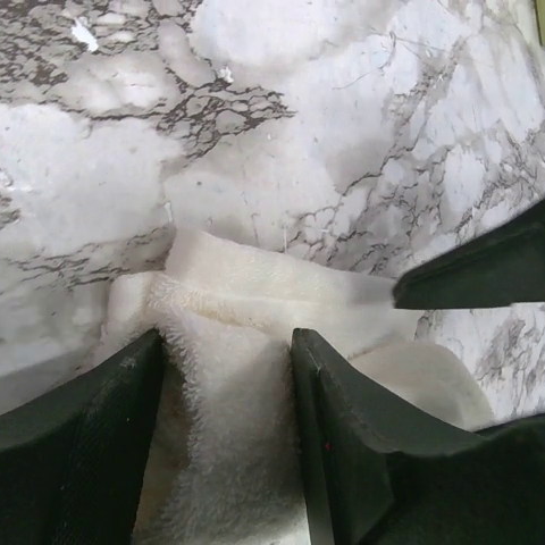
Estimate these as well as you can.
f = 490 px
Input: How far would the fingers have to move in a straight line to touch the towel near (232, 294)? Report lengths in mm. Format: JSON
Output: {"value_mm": 16}
